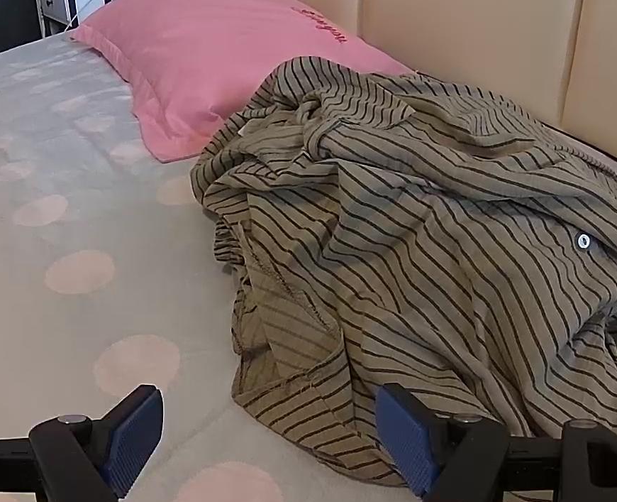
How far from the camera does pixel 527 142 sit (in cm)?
34.3

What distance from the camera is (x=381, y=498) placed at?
0.298 meters

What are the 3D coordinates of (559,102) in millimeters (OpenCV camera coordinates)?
(392, -231, 734)

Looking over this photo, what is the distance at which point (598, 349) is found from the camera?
30.9 cm

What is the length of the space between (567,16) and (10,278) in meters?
0.793

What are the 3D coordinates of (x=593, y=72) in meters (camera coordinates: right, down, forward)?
(0.423, -0.263, 0.667)

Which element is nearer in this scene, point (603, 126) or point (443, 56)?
point (603, 126)

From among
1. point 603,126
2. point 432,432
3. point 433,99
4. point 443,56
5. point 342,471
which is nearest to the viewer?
point 432,432

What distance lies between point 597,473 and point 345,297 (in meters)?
0.289

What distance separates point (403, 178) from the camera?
35.6cm

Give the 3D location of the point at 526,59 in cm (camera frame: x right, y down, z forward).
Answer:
(34.4, -29.9, 74.2)

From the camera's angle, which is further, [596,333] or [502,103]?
[502,103]

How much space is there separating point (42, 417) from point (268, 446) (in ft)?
0.545

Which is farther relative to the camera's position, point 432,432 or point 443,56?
point 443,56

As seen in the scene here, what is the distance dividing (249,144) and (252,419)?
0.219 m

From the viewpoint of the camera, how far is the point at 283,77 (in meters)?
0.518

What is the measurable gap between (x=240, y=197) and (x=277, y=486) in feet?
0.780

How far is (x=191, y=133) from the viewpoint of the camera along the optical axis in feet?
2.226

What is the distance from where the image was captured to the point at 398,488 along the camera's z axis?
304 mm

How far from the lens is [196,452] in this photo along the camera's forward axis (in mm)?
321

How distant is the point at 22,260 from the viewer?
47.8cm

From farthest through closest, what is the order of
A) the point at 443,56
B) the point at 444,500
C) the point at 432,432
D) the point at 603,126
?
the point at 443,56, the point at 603,126, the point at 432,432, the point at 444,500

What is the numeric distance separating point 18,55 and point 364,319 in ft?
3.972
